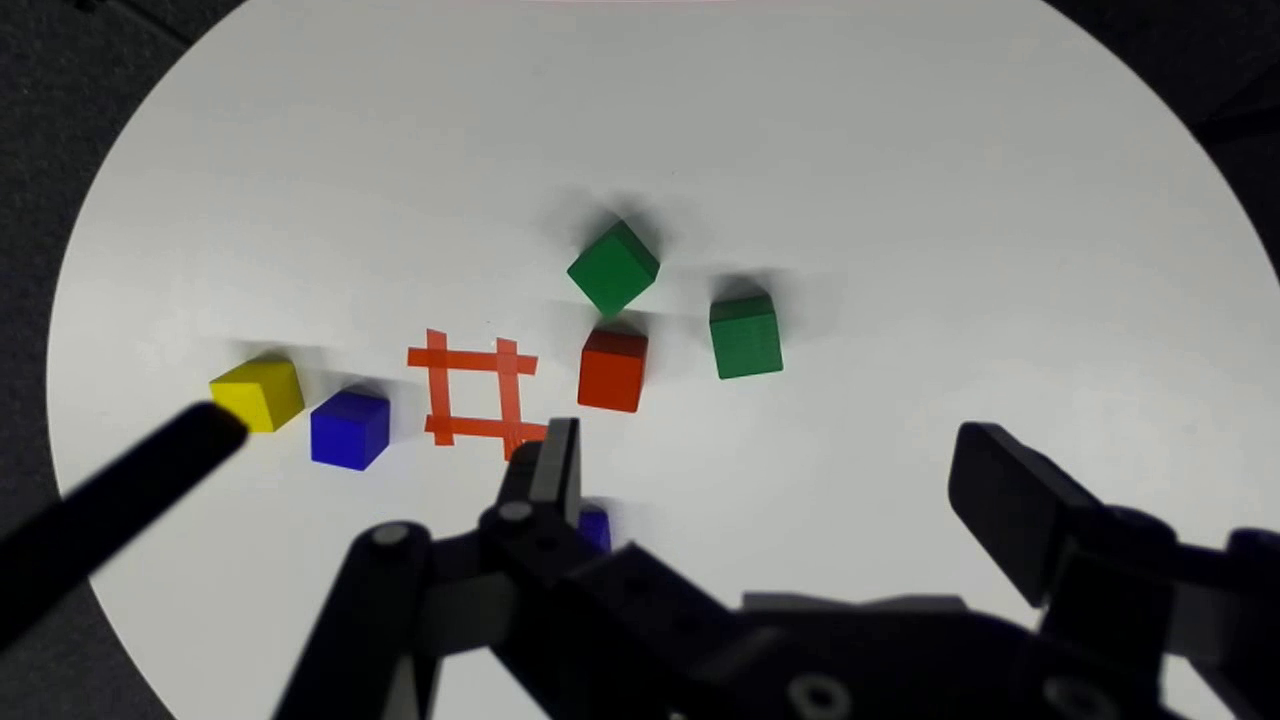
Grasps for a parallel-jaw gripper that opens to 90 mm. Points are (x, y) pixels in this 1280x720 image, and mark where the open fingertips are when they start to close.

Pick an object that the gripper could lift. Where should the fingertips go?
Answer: [[567, 282], [667, 250]]

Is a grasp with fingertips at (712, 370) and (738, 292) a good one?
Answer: Yes

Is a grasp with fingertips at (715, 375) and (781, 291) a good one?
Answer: Yes

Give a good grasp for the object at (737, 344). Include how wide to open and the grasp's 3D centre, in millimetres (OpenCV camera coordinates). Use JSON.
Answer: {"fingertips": [[701, 339], [789, 326]], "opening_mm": 70, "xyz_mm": [92, -21, 546]}

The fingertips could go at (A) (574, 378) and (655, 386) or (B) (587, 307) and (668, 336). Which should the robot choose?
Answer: A

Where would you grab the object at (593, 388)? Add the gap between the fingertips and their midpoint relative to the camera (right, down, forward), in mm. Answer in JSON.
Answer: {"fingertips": [[575, 362], [656, 373]], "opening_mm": 69, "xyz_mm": [-12, 7, 572]}

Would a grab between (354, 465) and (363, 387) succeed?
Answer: Yes

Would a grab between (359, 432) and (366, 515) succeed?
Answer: No

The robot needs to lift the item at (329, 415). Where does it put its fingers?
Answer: [[370, 385], [370, 471]]

